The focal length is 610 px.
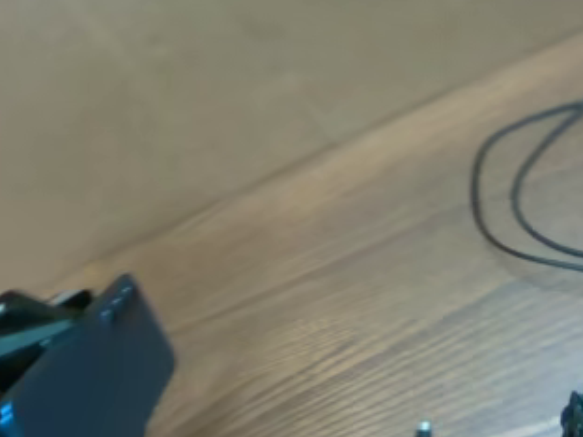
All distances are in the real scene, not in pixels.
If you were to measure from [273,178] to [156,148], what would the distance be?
5.91 inches

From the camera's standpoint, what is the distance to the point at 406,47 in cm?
64.8

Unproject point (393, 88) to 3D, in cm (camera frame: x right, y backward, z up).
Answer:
(11.7, -68.7, 14.9)

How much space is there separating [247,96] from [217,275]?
21.3 cm

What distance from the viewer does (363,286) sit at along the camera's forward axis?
0.610 metres

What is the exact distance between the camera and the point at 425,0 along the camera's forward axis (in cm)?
60.9

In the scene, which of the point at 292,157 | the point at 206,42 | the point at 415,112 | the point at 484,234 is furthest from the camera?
the point at 292,157

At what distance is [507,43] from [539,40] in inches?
1.40

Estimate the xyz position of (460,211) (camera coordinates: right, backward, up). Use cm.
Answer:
(16.7, -60.0, 0.7)

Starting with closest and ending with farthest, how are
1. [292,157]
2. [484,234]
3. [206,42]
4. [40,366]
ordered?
[40,366]
[484,234]
[206,42]
[292,157]

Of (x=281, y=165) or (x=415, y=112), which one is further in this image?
(x=281, y=165)

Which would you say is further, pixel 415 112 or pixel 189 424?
pixel 415 112

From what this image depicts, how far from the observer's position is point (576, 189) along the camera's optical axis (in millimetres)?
549

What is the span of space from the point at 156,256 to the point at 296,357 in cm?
27.8

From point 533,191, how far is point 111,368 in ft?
1.349

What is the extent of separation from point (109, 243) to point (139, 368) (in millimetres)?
489

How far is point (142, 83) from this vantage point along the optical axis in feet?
2.135

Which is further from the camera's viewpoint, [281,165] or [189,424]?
[281,165]

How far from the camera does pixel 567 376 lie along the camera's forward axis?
47.2 cm

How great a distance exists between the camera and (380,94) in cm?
69.2

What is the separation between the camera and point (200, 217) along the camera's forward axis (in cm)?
79.4

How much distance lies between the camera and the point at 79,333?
0.339 m

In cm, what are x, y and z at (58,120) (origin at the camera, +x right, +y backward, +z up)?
(-26.3, -67.6, 11.1)
